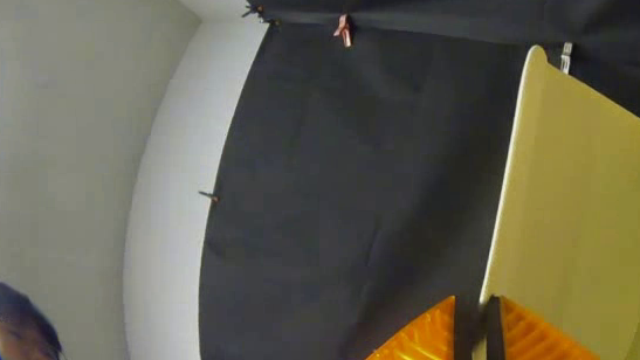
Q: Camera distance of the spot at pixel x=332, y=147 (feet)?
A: 3.9 ft.
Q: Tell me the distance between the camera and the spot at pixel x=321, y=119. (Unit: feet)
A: 4.1 ft.
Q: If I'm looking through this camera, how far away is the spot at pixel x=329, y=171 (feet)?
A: 3.9 ft.
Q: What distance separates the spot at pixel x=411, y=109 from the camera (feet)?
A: 3.5 ft.
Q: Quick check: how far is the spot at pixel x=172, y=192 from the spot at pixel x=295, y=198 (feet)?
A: 3.6 ft.
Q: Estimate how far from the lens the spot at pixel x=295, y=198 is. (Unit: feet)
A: 4.0 ft.
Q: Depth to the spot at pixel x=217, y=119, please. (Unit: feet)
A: 6.3 ft.
